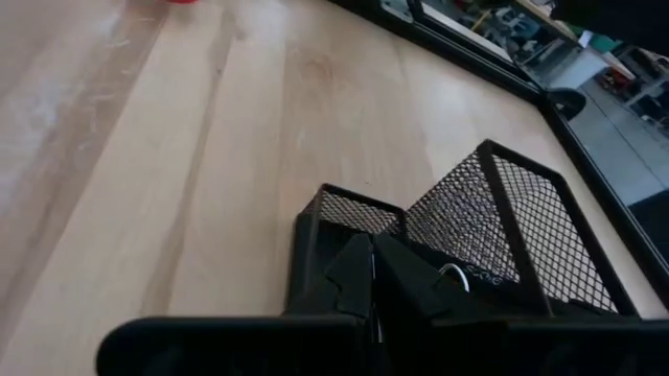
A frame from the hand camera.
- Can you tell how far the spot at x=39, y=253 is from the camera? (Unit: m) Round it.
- 0.13 m.
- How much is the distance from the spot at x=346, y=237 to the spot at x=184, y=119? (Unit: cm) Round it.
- 12 cm.
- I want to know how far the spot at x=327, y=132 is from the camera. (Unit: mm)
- 265 mm.
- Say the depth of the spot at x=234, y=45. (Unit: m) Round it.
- 0.27 m.
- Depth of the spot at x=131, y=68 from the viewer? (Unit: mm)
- 208 mm.
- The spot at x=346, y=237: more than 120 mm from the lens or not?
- Yes.
